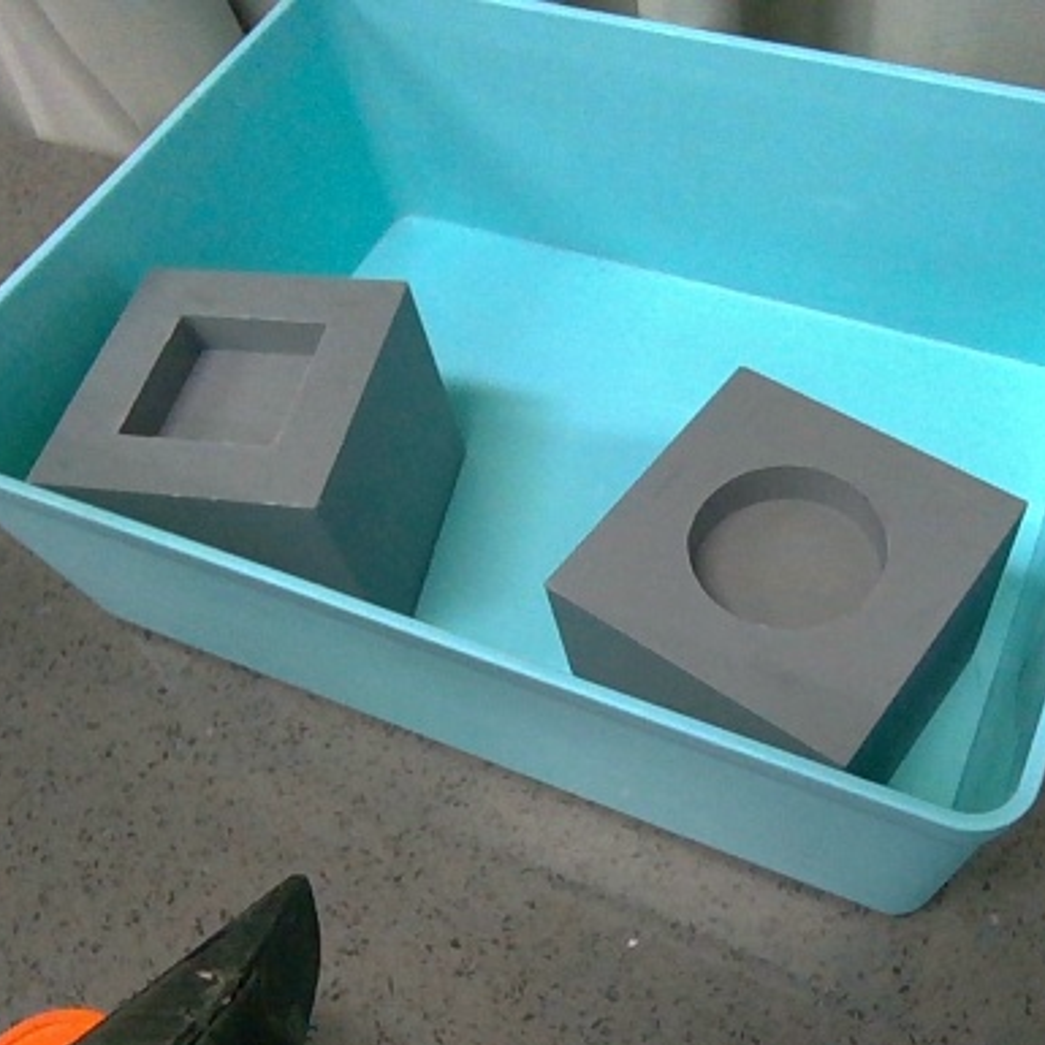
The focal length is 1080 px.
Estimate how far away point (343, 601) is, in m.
0.256
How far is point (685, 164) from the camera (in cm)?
39.7
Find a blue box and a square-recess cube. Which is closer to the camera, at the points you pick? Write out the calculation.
Blue box: pixel (625, 210), depth ≈ 42.6 cm
Square-recess cube: pixel (261, 419), depth ≈ 32.8 cm
Comparison: 32.8 < 42.6
Answer: square-recess cube
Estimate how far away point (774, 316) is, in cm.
42.9
